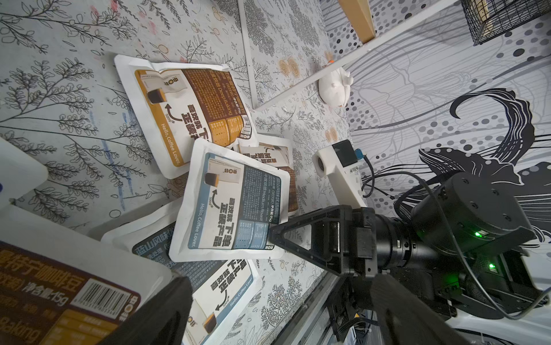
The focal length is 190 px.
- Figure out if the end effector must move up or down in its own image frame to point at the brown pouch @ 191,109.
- Up
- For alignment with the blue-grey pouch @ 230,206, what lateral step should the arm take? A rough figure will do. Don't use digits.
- Forty-seven millimetres left
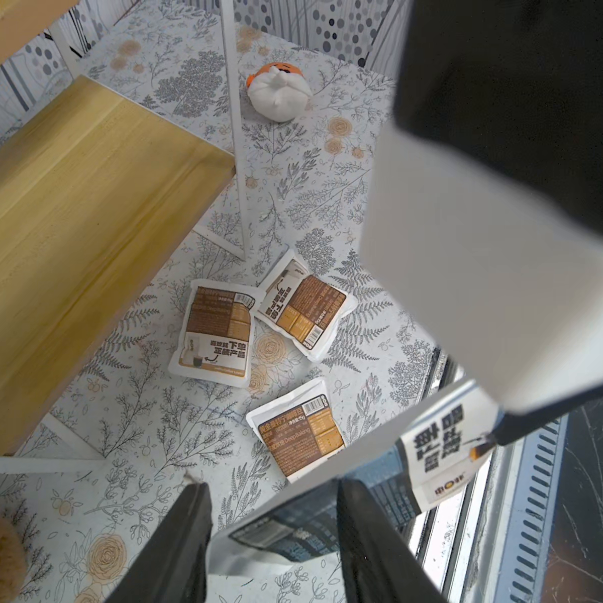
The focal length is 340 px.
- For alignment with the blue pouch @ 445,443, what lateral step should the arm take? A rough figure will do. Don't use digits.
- Fifty-four millimetres right
